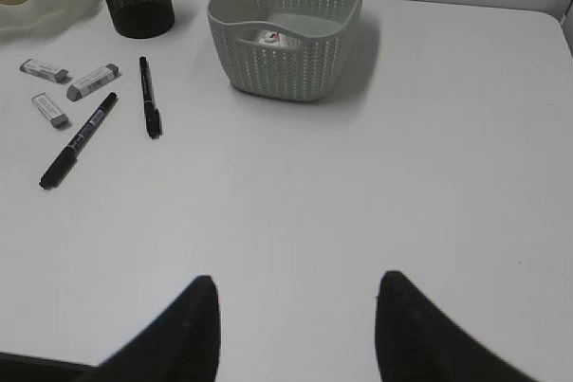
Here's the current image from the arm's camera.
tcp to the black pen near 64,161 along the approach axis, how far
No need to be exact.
33 cm
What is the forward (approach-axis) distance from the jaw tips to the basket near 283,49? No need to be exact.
38 cm
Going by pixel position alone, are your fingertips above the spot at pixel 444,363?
yes
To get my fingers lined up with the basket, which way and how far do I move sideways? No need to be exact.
left by 1 cm
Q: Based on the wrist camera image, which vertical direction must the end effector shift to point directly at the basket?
up
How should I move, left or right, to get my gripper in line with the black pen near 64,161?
left
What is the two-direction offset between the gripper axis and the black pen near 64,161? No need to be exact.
left by 22 cm and down by 7 cm
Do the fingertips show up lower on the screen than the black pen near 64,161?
yes
